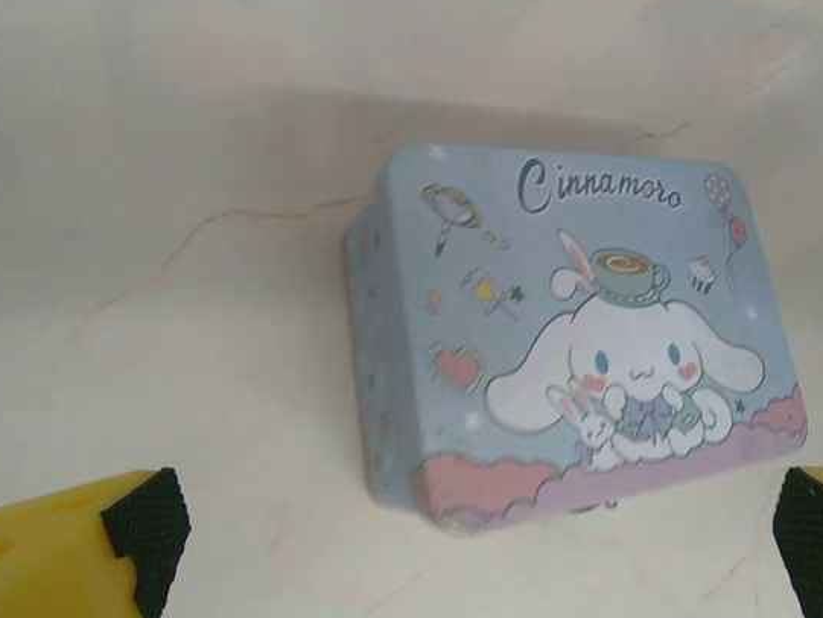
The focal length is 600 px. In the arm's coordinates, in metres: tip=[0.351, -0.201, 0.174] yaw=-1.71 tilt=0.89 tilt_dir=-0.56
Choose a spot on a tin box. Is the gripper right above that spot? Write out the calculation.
Tin box: pixel (572, 338)
Going straight down, the gripper lands at: (294, 495)
Offset right in the picture ~ 0.079 m
Offset up in the picture ~ 0.051 m
Picture right, in the arm's axes = (cos(yaw), sin(yaw)) = (cos(-1.71), sin(-1.71)) = (-0.139, -0.990)
Picture up, in the arm's axes = (-sin(yaw), cos(yaw)) = (0.990, -0.139)
Move = offset right * picture right + offset up * picture up = 0.079 * (-0.139, -0.990) + 0.051 * (0.990, -0.139) = (0.040, -0.085) m
Target = tip + move = (0.351, -0.201) + (0.040, -0.085) = (0.391, -0.286) m
Length of the move = sqrt(0.040**2 + (-0.085)**2) = 0.094 m
Lined up (within 0.02 m)? 0.094 >= 0.02, so no
